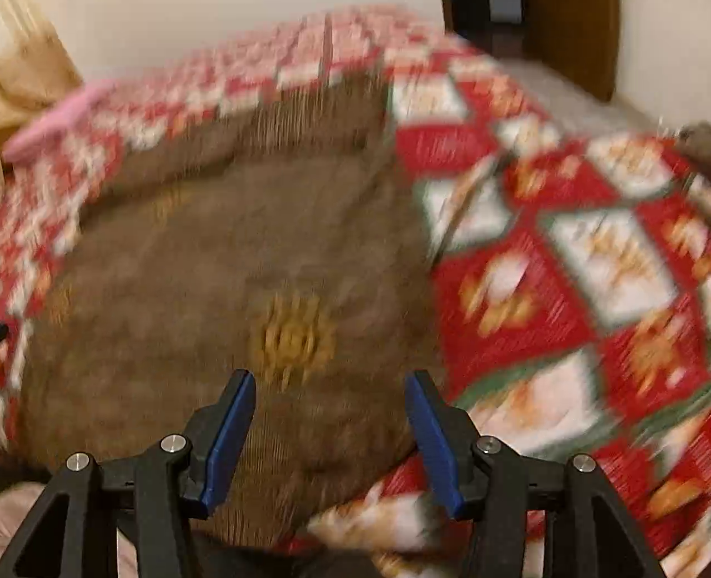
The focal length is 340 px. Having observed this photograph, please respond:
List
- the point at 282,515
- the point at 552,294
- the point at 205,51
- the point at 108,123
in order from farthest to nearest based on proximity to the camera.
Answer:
1. the point at 205,51
2. the point at 108,123
3. the point at 552,294
4. the point at 282,515

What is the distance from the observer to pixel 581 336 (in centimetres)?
16.1

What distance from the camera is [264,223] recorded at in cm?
25.9

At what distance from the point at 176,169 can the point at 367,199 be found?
0.246 meters

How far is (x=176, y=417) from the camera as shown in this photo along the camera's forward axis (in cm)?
18.3

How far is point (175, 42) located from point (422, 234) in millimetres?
2371

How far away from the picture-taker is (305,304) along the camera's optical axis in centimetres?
21.1

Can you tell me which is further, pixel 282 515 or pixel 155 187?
pixel 155 187

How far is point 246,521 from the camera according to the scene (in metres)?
0.140

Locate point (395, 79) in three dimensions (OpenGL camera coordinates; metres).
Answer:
(0.062, 0.293, -0.412)

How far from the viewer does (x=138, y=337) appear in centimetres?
21.9

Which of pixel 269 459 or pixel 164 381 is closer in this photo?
pixel 269 459

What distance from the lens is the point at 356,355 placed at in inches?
7.38

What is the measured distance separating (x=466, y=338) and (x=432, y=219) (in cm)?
9.1

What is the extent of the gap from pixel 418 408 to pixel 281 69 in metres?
0.675

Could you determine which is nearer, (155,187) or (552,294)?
(552,294)

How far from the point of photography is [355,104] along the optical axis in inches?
13.50

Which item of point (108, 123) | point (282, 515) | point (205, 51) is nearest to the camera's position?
point (282, 515)

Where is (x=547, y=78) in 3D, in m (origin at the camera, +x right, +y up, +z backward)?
(1.366, 1.439, -1.748)

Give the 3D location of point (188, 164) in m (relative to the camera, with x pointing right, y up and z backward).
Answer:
(-0.191, 0.145, -0.342)

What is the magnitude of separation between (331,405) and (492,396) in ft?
0.279

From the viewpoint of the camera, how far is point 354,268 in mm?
219

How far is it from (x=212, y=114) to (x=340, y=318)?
0.455 metres
